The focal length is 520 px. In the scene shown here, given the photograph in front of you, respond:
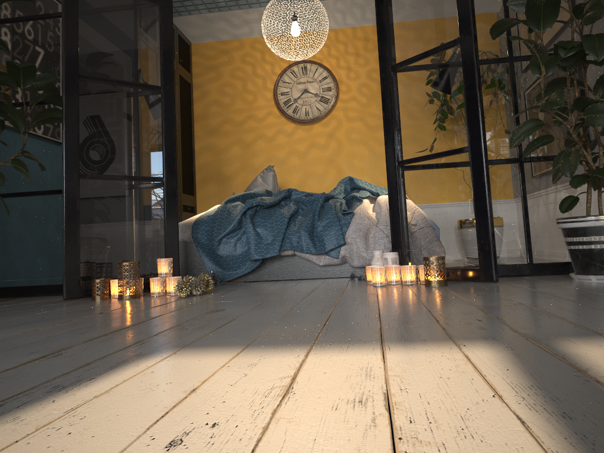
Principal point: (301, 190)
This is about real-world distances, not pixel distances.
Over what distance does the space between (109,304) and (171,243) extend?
0.68 m

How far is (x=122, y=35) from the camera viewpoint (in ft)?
9.99

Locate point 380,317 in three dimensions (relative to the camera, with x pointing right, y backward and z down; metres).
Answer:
(0.24, -1.59, 0.38)

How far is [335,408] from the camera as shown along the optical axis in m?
0.73

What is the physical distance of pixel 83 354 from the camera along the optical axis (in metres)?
1.23

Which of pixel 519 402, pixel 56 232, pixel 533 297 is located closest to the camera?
pixel 519 402

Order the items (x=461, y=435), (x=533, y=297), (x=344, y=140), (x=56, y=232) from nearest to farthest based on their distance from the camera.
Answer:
(x=461, y=435)
(x=533, y=297)
(x=56, y=232)
(x=344, y=140)

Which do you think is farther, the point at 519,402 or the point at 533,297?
the point at 533,297

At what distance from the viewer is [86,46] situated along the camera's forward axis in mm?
2909

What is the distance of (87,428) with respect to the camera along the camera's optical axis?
2.28 feet

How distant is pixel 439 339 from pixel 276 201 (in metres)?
2.50

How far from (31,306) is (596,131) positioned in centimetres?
287

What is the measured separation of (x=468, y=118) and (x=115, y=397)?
2.17m

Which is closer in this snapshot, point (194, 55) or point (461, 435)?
point (461, 435)

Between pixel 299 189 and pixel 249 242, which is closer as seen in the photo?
pixel 249 242

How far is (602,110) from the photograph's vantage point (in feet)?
7.33

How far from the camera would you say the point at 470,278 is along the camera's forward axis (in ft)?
8.33

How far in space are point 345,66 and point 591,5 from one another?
12.2 feet

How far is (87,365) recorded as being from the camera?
110 centimetres

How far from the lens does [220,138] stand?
19.4 feet

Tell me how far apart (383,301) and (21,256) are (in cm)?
240

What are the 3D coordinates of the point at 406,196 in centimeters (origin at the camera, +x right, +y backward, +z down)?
(58, -290, 3)

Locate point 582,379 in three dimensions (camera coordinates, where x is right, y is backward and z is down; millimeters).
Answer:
(433, -807, 292)
